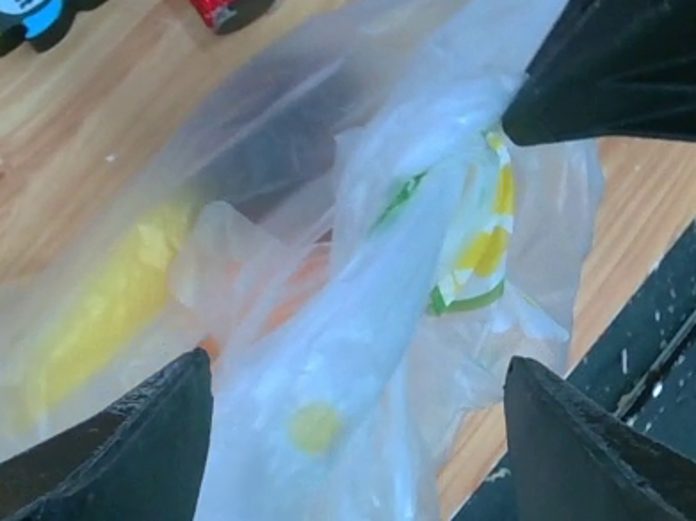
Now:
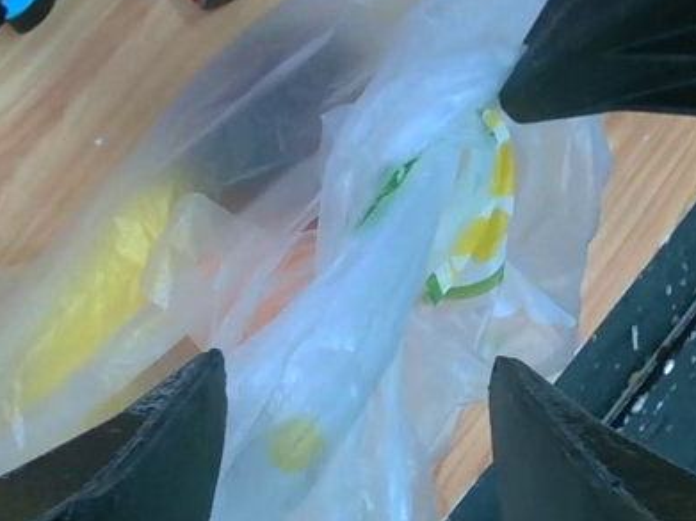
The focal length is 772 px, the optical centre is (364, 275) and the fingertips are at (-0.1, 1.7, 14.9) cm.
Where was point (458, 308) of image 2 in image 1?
[461, 319]
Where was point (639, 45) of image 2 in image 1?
[632, 74]
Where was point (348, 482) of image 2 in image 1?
[359, 477]
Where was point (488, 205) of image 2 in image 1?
[490, 222]
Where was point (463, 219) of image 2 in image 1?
[467, 233]
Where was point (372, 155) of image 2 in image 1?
[384, 170]
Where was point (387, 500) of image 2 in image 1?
[393, 498]
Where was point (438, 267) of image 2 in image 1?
[442, 279]
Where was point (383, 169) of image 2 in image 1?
[394, 182]
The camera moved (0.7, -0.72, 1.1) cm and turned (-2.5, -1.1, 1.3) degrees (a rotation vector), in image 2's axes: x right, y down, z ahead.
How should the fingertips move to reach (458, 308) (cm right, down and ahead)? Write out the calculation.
Match in image 1: (461, 319)
Lens distortion: small
Corrected for the turn = (461, 319) rotated by (2.5, 1.1, -1.3) degrees = (477, 283)
Shift in y = 283 - 308 = -25 px
Pixels from centre = 283 - 275 = 8 px
Depth = (focal length × move down - pixels from centre × move ahead) / shift = (772 × (-0.72) - 8 × 1.1) / (-25) = (-555.84 - 8.8) / (-25) = -564.64 / (-25) = 22.6 cm
Right of the camera = (x - centre x) × depth / focal length = (458 - 364) × 22.6 / 772 = 2.8 cm
Down from the camera = (y - centre y) × depth / focal length = (308 - 275) × 22.6 / 772 = 1.0 cm
From the fingertips = (right, down, depth) - fingertips = (2.8, 1.0, 22.6) - (-0.1, 1.7, 14.9) = (2.9, -0.7, 7.7) cm
Between the fingers? no
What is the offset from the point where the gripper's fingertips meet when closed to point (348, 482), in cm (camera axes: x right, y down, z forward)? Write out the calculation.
Match in image 1: (359, 477)
Lens distortion: small
Corrected for the turn = (359, 477) rotated by (2.5, 1.1, -1.3) degrees = (378, 441)
Shift in y = 441 - 482 = -41 px
Pixels from centre = 441 - 275 = 166 px
Depth = (focal length × move down - pixels from centre × move ahead) / shift = (772 × (-0.72) - 166 × 1.1) / (-41) = (-555.84 - 182.6) / (-41) = -738.44 / (-41) = 18.0 cm
Right of the camera = (x - centre x) × depth / focal length = (348 - 364) × 18.0 / 772 = -0.4 cm
Down from the camera = (y - centre y) × depth / focal length = (482 - 275) × 18.0 / 772 = 4.8 cm
From the fingertips = (right, down, depth) - fingertips = (-0.4, 4.8, 18.0) - (-0.1, 1.7, 14.9) = (-0.3, 3.1, 3.1) cm
Between the fingers? no
